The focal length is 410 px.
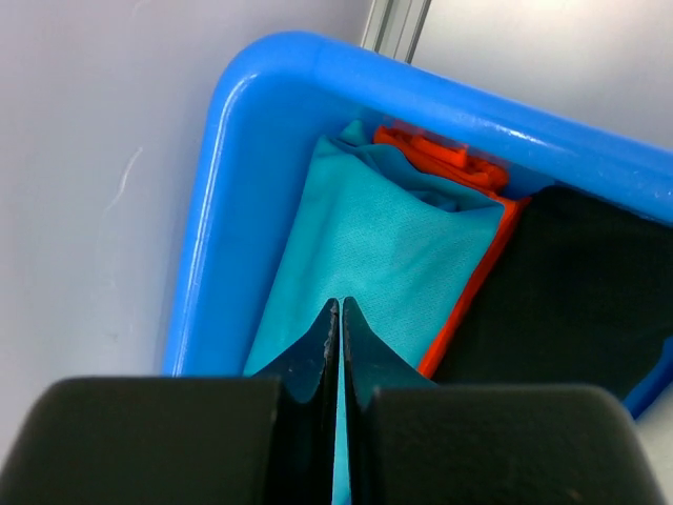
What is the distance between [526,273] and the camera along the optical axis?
0.199m

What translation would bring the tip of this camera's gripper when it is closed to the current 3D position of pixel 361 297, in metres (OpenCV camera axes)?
(0.011, 0.002, 0.050)

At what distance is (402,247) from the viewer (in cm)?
18.7

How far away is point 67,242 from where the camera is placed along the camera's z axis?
18.3 cm

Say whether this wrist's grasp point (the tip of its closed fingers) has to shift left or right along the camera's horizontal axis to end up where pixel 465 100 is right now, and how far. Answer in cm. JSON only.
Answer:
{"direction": "right", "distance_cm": 4.1}

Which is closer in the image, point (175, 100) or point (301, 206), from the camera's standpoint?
point (175, 100)

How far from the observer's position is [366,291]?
0.198m

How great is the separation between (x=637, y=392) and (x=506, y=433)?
0.811 feet

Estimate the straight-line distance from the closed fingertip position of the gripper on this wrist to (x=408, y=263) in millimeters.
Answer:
53

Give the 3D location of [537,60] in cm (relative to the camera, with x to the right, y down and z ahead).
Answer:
(11.0, -10.9, 22.9)

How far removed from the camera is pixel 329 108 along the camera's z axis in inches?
8.26

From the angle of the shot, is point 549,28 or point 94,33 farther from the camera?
point 549,28

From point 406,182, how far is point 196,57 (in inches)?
4.71

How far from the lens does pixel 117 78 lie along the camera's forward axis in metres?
0.170

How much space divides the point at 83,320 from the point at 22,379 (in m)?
0.035

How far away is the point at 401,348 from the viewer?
204mm

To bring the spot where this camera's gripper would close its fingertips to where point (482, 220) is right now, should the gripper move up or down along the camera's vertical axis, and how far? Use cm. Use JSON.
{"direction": "up", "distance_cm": 3.4}

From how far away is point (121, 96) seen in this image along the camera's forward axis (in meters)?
0.175

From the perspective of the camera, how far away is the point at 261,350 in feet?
0.830

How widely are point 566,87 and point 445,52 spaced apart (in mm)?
73

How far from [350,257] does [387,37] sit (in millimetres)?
168

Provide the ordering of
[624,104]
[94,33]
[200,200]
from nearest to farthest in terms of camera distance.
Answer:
1. [94,33]
2. [200,200]
3. [624,104]

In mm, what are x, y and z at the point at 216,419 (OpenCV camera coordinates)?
(-10, 13, 32)

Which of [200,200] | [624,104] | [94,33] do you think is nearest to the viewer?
[94,33]

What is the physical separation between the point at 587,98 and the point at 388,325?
0.165 m

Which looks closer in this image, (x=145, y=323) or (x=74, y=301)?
(x=74, y=301)

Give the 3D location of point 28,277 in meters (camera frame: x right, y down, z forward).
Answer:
(-0.134, 0.010, 0.174)
